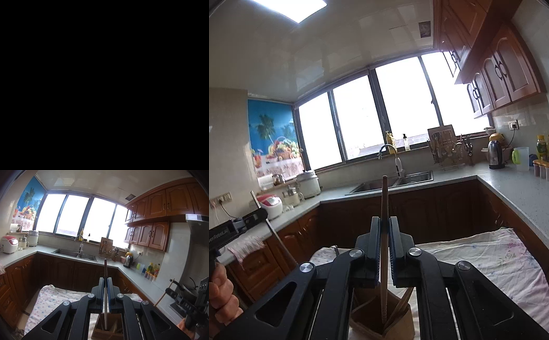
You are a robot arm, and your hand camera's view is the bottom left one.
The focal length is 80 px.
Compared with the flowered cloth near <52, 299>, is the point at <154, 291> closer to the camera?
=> no
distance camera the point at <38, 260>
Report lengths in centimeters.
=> Roughly 96.8cm.
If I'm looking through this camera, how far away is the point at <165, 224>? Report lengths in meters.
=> 0.804m, roughly.
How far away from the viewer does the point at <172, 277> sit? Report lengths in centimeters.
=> Estimated at 67.1cm.
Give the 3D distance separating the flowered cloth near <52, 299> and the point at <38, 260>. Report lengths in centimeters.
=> Best guess: 102.0cm.
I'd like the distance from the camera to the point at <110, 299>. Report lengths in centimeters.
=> The point at <110, 299> sits about 7.4cm away.
